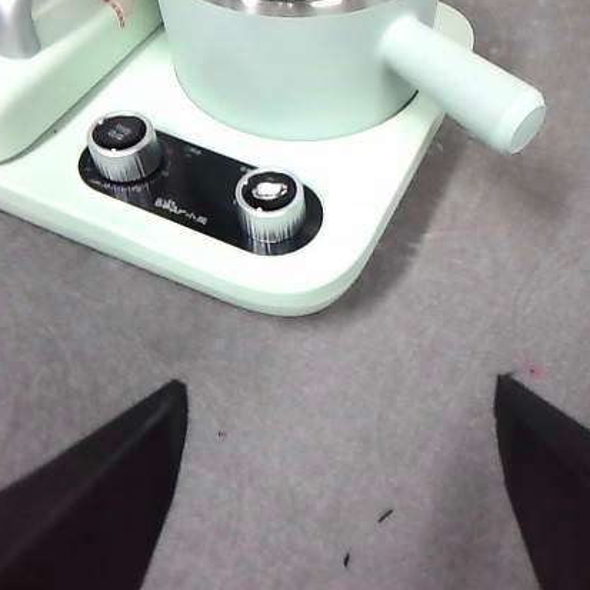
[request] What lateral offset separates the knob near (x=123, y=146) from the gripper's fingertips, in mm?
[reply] left by 108
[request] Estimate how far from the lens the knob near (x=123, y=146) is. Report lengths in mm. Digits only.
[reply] 321
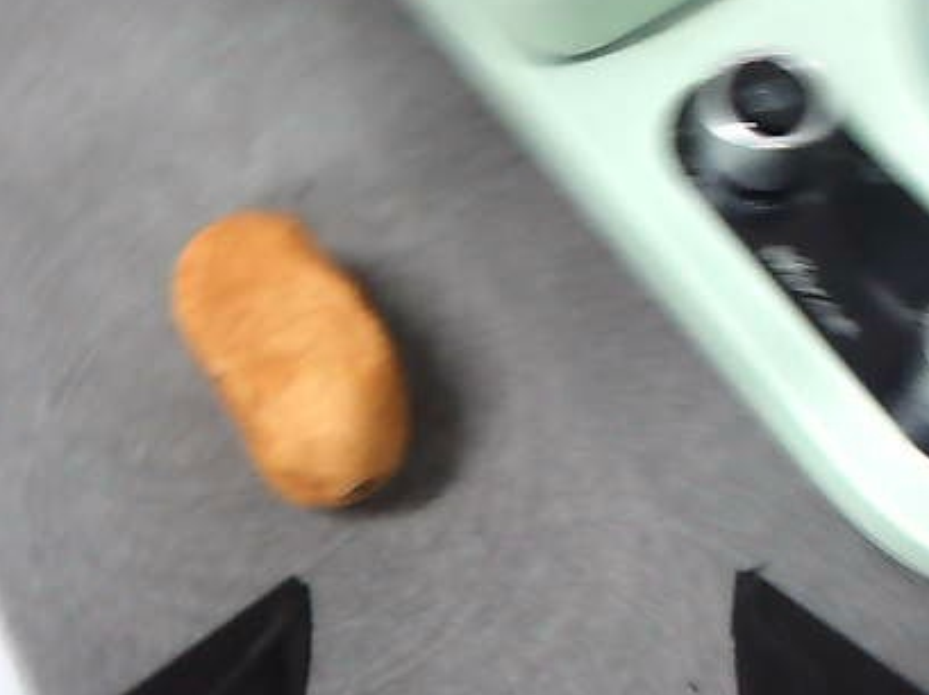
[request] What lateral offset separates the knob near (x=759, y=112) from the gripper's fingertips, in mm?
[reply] right by 62
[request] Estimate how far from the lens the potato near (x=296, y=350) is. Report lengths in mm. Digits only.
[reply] 275
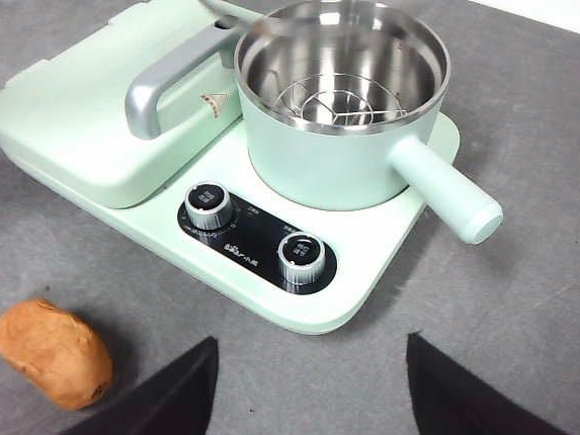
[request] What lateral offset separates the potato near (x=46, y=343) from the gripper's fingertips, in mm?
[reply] left by 178
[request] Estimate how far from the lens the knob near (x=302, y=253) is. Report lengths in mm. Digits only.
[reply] 317
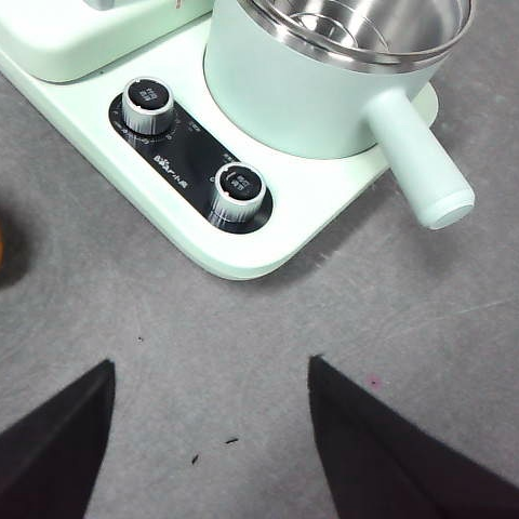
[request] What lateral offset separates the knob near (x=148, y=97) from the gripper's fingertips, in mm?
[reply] left by 40
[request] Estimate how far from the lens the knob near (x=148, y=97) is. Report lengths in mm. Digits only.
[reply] 314
